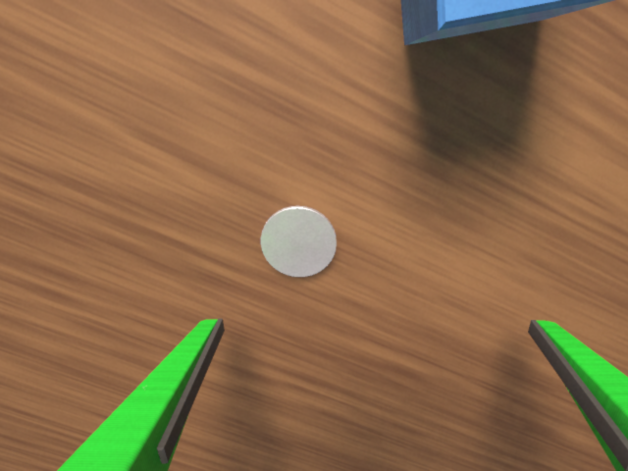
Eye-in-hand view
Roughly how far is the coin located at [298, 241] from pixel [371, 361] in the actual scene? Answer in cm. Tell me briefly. I'd say 5.5 cm.
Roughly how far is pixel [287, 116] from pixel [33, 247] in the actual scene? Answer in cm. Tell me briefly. I'd say 9.3 cm.
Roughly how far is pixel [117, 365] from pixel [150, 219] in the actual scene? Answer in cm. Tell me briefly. I'd say 6.2 cm.
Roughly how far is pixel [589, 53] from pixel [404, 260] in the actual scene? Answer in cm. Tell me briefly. I'd say 7.4 cm.
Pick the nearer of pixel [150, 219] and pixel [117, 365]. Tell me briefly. It looks like pixel [150, 219] is nearer.
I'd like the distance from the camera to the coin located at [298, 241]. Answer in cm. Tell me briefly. That's 11.8 cm.
